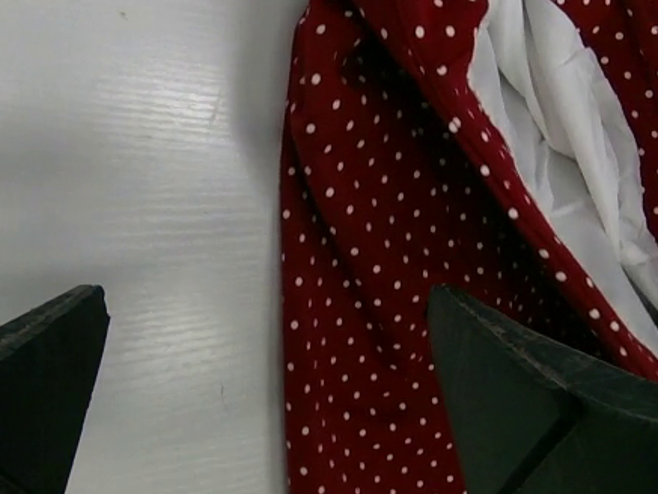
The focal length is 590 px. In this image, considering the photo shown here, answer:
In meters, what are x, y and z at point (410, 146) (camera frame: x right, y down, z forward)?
(0.034, -0.042, 0.250)

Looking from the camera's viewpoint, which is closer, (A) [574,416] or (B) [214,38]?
(A) [574,416]

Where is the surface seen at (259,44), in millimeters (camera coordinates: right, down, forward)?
(-28, -81, 232)

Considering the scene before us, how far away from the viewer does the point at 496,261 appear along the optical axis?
0.911 ft

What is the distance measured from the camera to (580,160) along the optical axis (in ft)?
0.938

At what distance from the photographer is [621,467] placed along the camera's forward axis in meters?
0.068

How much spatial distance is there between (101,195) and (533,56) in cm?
19.9

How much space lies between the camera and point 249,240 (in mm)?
242

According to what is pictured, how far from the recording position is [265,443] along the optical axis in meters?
0.261

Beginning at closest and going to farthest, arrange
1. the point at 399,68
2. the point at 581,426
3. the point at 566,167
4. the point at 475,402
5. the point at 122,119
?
the point at 581,426 < the point at 475,402 < the point at 122,119 < the point at 399,68 < the point at 566,167

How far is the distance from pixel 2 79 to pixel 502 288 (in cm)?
22.5

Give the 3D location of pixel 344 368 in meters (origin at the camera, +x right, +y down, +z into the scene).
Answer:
(0.006, 0.054, 0.264)

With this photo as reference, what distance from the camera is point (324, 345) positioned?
0.257 m

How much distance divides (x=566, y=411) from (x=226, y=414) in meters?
0.190

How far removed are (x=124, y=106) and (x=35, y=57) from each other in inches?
1.29

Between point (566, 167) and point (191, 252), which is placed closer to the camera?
point (191, 252)

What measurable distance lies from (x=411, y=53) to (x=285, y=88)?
6.4 centimetres

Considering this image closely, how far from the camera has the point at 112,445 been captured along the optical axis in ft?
0.732

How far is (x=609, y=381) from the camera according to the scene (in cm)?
8.8

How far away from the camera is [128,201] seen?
0.213 metres

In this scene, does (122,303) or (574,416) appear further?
(122,303)

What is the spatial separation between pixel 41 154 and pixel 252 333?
11.0cm

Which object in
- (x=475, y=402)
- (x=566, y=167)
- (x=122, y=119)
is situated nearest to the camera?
(x=475, y=402)
